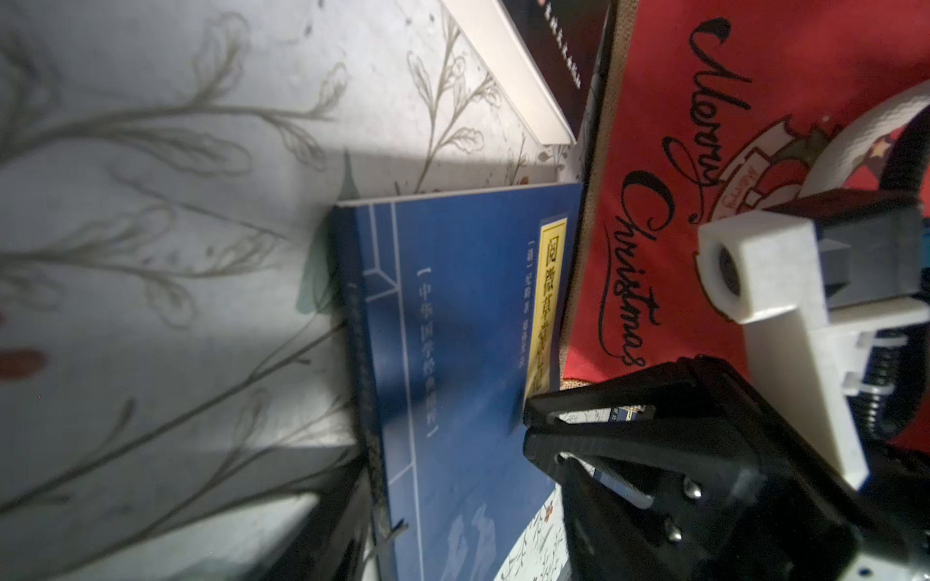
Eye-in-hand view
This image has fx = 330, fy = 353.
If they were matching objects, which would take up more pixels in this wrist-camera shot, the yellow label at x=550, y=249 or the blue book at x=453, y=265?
the blue book
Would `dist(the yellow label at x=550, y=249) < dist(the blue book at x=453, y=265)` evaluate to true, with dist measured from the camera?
no
